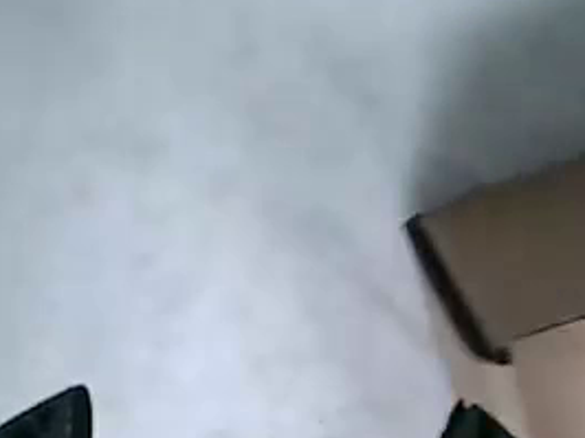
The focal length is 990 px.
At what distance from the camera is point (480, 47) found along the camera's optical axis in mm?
205

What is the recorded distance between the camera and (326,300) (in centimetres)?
21.6

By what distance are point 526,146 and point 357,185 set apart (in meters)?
0.034

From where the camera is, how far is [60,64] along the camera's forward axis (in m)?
0.197

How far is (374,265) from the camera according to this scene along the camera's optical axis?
215 millimetres

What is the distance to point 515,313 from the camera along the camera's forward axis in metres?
0.170

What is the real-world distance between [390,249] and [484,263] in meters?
0.031

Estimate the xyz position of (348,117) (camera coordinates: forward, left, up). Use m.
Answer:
(0.207, -0.011, 0.020)

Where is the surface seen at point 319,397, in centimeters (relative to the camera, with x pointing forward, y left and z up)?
(22.4, -0.6, -4.0)

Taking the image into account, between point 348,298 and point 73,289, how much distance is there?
60 millimetres

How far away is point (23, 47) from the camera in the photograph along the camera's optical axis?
19.5 cm

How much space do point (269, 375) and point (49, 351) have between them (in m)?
0.050

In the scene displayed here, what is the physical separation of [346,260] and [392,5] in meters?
0.052

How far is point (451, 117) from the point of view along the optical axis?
20.9cm

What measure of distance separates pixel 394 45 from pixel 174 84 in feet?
0.144

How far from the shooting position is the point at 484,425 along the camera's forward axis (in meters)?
0.126

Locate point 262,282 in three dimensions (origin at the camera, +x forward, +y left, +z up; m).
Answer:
(0.214, 0.006, -0.014)

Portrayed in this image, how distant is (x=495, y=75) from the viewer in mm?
207
